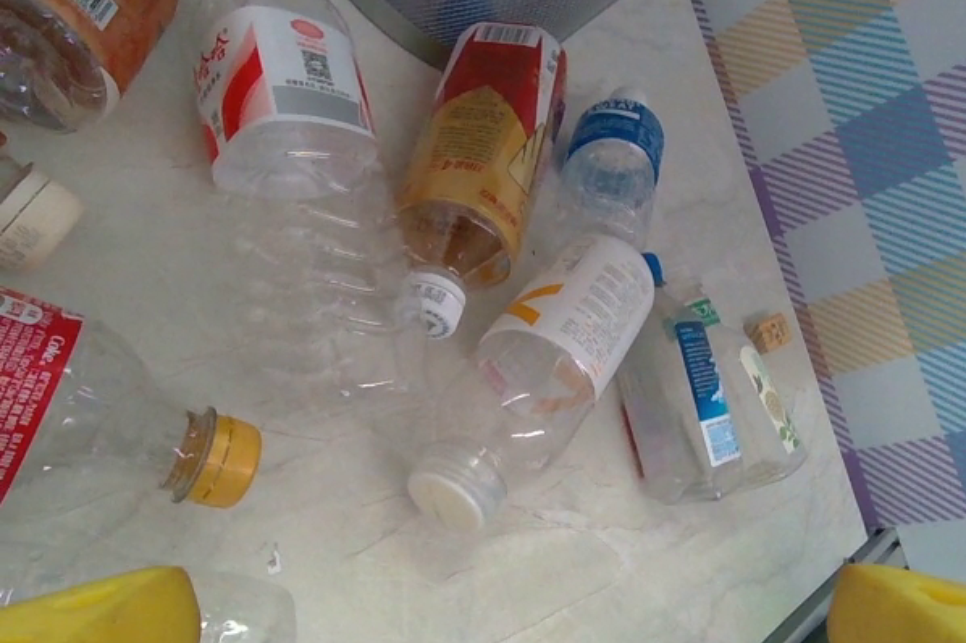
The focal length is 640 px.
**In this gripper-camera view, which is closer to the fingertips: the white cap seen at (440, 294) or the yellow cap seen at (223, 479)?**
the yellow cap

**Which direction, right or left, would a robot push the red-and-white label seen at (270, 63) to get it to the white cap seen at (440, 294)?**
right

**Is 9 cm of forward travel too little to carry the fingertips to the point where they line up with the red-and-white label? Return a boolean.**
true

